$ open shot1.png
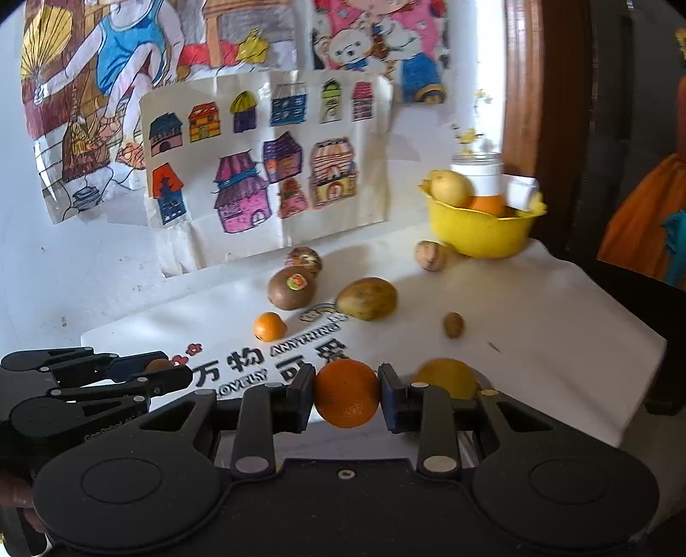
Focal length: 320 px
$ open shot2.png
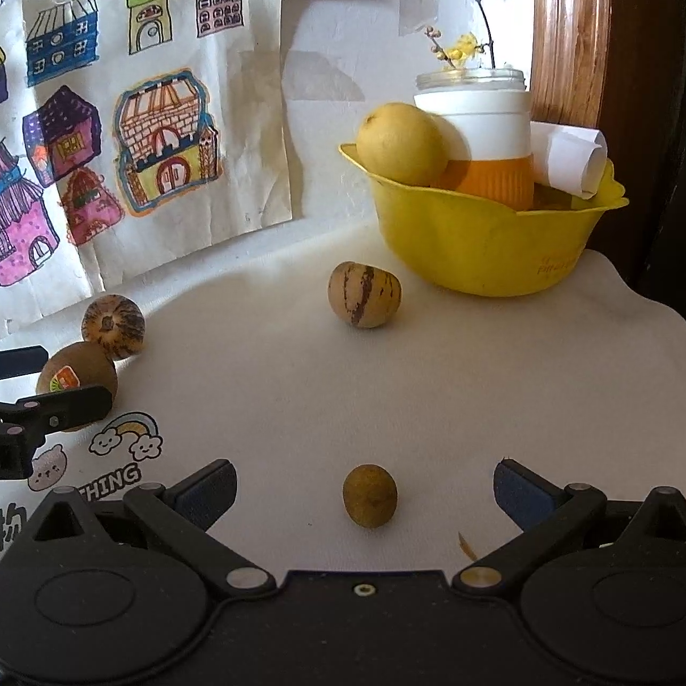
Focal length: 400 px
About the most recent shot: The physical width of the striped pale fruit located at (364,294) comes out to 4.9 cm.
